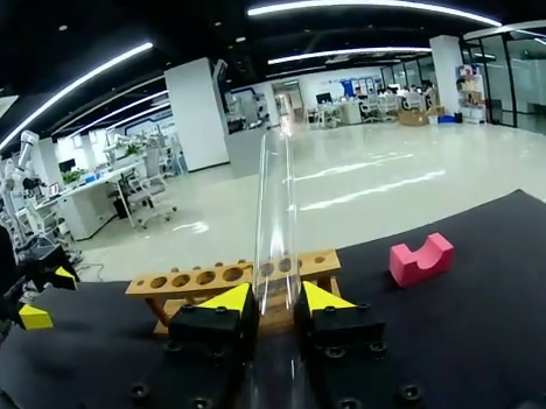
In terms of distance to the camera, which is greater: the point at (336, 114) or the point at (268, 344)?
The point at (336, 114)
How long would a straight line from the point at (113, 105) to the point at (336, 114) be in metres?
5.67m
What is the Euclidean distance between the point at (411, 46) and the point at (242, 340) in metres?
7.15m
